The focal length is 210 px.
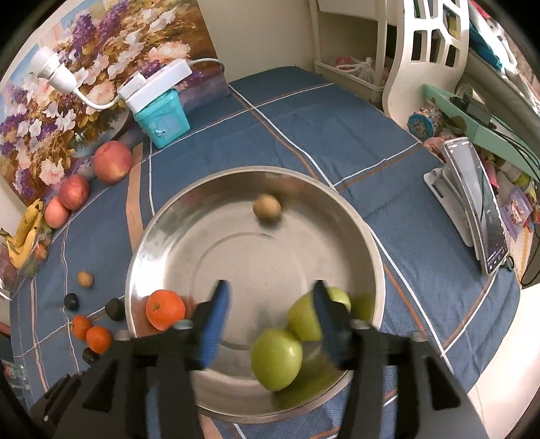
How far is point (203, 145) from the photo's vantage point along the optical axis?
0.972 feet

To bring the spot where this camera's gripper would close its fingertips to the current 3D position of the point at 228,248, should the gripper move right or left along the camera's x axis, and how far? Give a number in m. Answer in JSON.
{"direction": "left", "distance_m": 0.044}

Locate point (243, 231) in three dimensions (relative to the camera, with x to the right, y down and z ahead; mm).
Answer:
(-28, -1, 221)

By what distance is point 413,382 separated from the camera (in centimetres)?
4.3

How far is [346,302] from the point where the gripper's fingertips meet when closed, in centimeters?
6.6

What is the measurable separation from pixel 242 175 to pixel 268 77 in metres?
0.365

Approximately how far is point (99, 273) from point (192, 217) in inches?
7.14

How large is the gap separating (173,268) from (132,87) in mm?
290

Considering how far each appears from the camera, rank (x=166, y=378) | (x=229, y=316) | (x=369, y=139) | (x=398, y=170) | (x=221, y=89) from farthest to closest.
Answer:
(x=221, y=89) > (x=369, y=139) > (x=398, y=170) > (x=229, y=316) > (x=166, y=378)

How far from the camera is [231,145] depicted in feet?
0.935

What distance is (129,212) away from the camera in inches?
10.05

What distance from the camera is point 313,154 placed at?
0.836 ft

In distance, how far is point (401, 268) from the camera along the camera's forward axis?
17.6cm

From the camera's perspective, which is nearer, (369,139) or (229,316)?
(229,316)

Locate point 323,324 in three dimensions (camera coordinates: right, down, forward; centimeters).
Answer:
(2.5, 4.3, 8.8)

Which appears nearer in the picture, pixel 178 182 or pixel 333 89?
pixel 178 182

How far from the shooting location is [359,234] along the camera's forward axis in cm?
16.6

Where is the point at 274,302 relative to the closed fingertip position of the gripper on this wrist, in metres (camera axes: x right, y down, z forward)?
(0.004, 0.028, 0.055)

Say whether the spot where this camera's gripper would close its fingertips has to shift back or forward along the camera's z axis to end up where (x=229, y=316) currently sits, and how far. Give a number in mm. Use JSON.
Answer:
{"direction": "forward", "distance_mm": 55}

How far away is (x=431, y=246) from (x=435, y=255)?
11 millimetres

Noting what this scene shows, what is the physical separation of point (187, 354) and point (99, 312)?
0.830 ft

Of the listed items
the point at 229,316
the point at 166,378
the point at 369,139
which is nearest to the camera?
the point at 166,378

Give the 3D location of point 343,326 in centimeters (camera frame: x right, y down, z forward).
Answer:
(3.0, 3.9, 7.5)

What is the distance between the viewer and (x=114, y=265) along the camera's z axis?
0.226 m

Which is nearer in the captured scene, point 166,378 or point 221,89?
point 166,378

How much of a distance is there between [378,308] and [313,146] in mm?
218

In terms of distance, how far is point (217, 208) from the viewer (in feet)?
0.754
